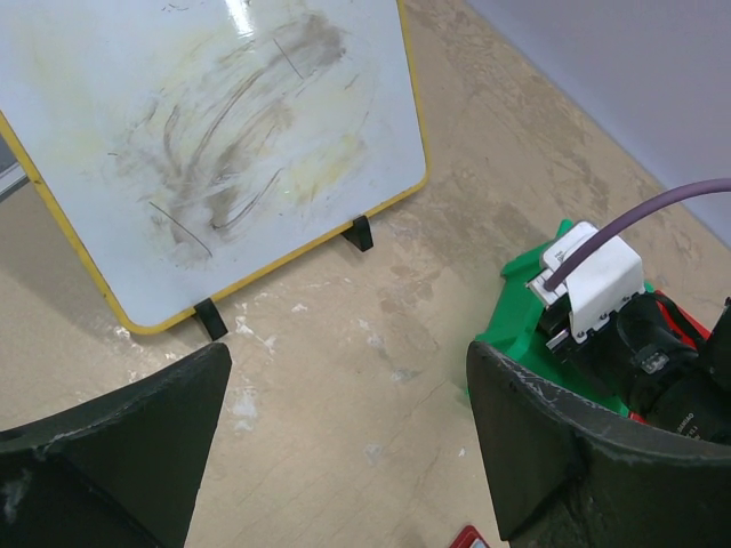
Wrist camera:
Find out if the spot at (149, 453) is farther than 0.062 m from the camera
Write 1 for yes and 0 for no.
1
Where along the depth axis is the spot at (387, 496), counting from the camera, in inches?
14 in.
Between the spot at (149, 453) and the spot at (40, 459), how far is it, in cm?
3 cm.
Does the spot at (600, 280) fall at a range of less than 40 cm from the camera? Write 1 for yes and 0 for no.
1
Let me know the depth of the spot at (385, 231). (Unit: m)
0.43 m.
